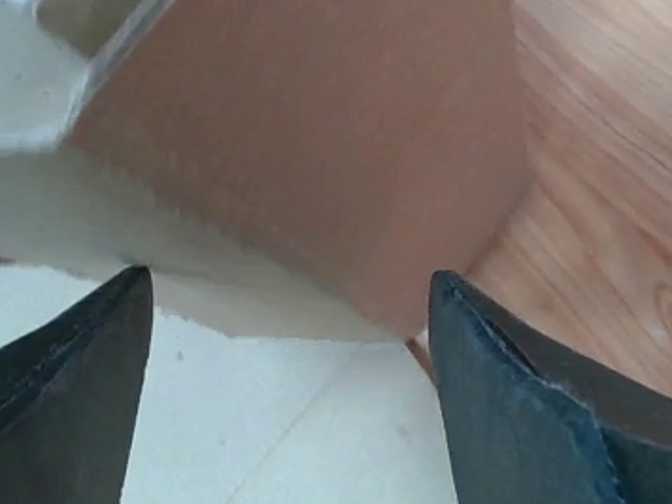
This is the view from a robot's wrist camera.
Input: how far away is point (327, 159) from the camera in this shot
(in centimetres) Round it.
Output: The range from the camera to point (327, 159) is 12 cm.
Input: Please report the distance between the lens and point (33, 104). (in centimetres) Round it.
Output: The estimated depth of point (33, 104) from the camera is 31 cm.
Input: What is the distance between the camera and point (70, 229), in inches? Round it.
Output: The distance from the camera to point (70, 229) is 5 in.
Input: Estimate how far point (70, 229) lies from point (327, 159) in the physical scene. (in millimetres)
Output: A string stretched from point (327, 159) to point (70, 229) would measure 43 mm.
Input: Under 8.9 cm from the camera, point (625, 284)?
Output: Nope.
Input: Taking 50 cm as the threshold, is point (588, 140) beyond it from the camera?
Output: Nope.
